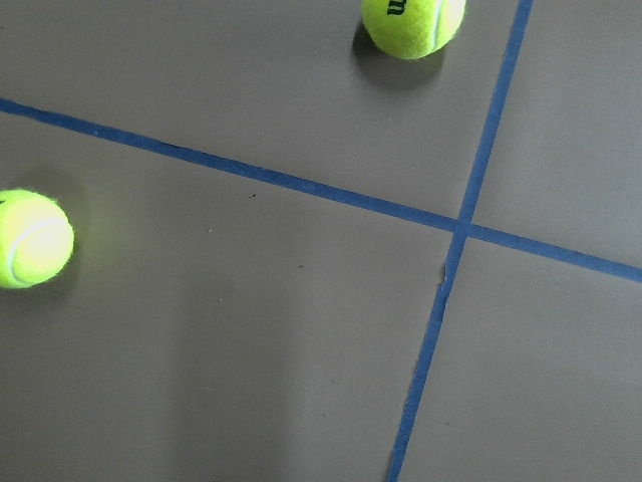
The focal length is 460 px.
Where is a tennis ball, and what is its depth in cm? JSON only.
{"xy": [36, 233], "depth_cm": 30.4}
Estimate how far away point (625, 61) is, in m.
0.340
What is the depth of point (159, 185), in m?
0.354
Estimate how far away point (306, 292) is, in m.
0.352
